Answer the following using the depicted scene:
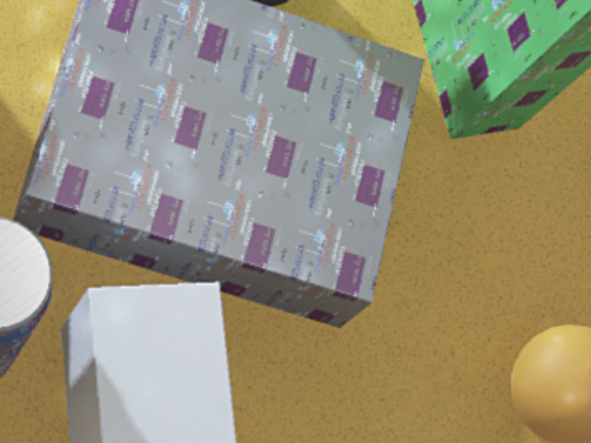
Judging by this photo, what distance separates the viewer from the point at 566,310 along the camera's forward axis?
1.244 m

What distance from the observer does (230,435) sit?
3.446 feet

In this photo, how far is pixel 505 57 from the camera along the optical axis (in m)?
1.159

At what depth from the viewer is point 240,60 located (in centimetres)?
115.6

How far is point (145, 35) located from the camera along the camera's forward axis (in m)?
1.143

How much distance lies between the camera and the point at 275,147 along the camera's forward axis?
3.757 feet

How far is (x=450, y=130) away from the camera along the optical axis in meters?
1.255
